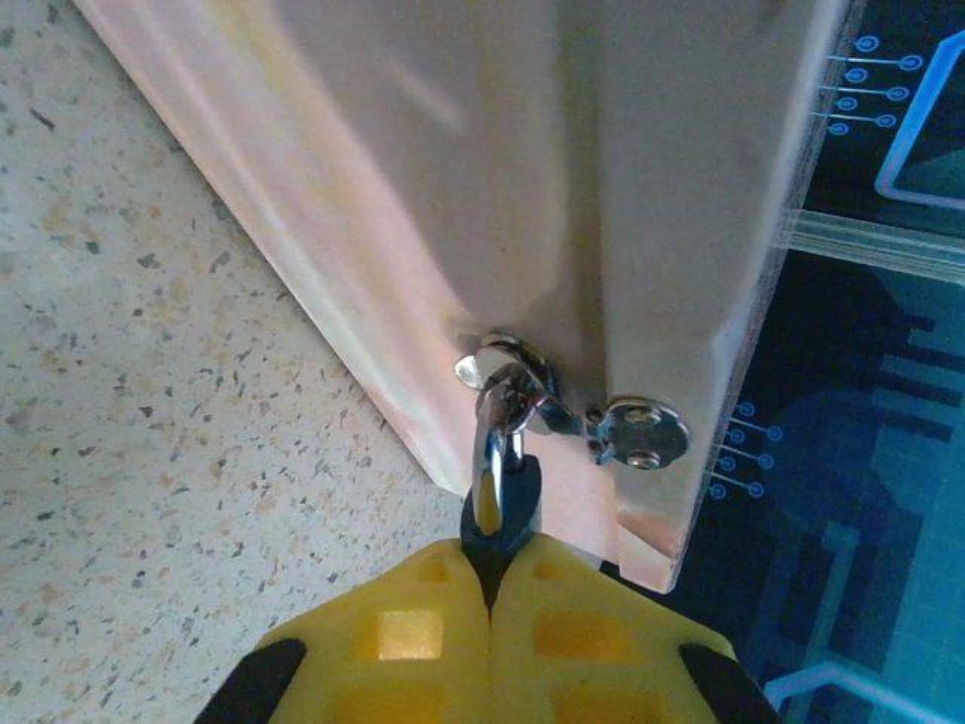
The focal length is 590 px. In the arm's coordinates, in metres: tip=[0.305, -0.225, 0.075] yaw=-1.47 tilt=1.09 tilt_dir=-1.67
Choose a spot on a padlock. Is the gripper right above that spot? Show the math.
Padlock: at (499, 498)
Spot straight below the gripper: (212, 441)
Error right in the picture ≈ 0.004 m
Error up in the picture ≈ 0.015 m (measured parallel to the ground, though from here the point appears below the landing spot)
Picture right, in the arm's axes = (cos(yaw), sin(yaw)) = (cos(-1.47), sin(-1.47)) = (0.101, -0.995)
Picture up, in the arm's axes = (-sin(yaw), cos(yaw)) = (0.995, 0.101)
Move = error right × picture right + error up × picture up = 0.004 × (0.101, -0.995) + 0.015 × (0.995, 0.101) = (0.015, -0.002) m
Target = tip + move = (0.305, -0.225) + (0.015, -0.002) = (0.320, -0.227) m
Distance to move = √(0.015² + (-0.002)²) = 0.015 m
Lined up (within 0.02 m)? 0.015 < 0.02, so yes
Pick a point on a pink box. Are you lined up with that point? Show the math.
Pink box: at (603, 181)
Spot straight below the gripper: (212, 441)
Error right in the picture ≈ 0.006 m
Error up in the picture ≈ 0.064 m
Picture right, in the arm's axes = (cos(yaw), sin(yaw)) = (cos(-1.47), sin(-1.47)) = (0.101, -0.995)
Picture up, in the arm's axes = (-sin(yaw), cos(yaw)) = (0.995, 0.101)
Move = error right × picture right + error up × picture up = 0.006 × (0.101, -0.995) + 0.064 × (0.995, 0.101) = (0.064, 0.000) m
Target = tip + move = (0.305, -0.225) + (0.064, 0.000) = (0.369, -0.225) m
Distance to move = √(0.064² + 0.000²) = 0.064 m
Lined up (within 0.02 m)? 0.064 ≥ 0.02, so no
